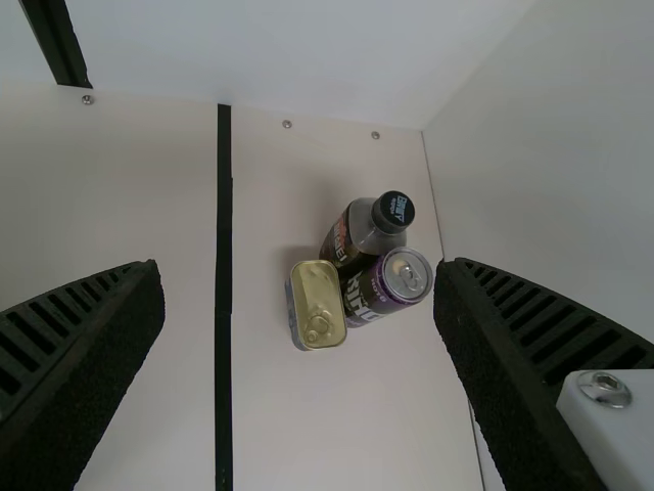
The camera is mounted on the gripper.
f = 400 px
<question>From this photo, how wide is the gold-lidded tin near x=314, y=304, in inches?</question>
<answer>~2.4 in.</answer>
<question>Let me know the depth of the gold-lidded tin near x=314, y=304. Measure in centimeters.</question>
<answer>~45.0 cm.</answer>
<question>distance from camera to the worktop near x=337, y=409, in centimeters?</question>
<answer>~46.5 cm.</answer>
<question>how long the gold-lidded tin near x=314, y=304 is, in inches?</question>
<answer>~3.8 in.</answer>
